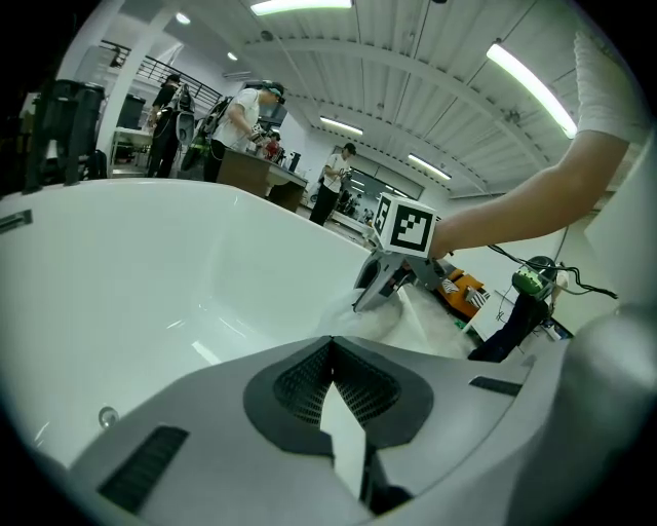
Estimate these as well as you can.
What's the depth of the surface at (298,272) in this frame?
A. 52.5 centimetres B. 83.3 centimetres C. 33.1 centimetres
A
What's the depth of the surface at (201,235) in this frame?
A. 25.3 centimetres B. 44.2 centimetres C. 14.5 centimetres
B
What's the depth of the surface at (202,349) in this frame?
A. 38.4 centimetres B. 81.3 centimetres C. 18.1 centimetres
A
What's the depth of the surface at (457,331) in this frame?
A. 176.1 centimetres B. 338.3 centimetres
A
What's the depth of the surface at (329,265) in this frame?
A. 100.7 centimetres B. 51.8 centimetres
B
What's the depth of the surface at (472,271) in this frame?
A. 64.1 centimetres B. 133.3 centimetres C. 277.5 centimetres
C
